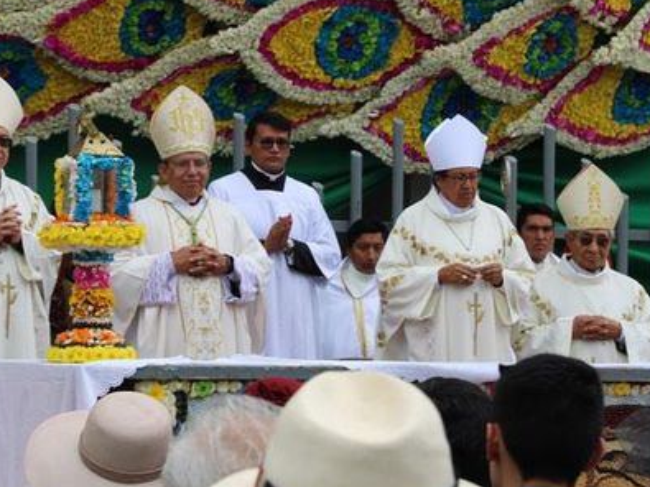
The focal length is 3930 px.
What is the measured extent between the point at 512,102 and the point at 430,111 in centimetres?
56

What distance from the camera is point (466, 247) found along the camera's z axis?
18866 mm

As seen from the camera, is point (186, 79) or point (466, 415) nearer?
point (466, 415)

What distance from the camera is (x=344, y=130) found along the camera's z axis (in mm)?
21391

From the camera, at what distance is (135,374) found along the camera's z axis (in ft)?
43.4

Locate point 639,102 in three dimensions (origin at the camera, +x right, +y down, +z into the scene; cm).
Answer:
(182, -81, 2278)

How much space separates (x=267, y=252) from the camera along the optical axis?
61.5 feet

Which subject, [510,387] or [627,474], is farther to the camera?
[627,474]

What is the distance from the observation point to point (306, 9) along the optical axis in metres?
21.4

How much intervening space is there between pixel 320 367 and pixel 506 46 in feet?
28.7

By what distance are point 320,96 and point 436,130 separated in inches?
106

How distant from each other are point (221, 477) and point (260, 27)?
15579 millimetres

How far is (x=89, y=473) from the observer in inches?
308

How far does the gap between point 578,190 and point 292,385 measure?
36.8 ft

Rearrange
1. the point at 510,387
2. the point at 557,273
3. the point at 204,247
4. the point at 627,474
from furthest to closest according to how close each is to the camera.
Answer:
the point at 557,273 > the point at 204,247 > the point at 627,474 > the point at 510,387

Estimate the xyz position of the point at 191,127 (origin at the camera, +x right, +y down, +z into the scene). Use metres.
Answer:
(-0.59, -0.52, 17.50)

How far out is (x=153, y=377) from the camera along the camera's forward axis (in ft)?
43.3

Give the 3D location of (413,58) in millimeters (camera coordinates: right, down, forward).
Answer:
(497, -1036, 22013)

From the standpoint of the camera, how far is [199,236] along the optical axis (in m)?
17.7

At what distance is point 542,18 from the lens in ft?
73.0

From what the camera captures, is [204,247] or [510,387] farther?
[204,247]

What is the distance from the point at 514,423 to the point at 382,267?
38.2 feet

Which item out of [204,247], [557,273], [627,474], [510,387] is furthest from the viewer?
[557,273]
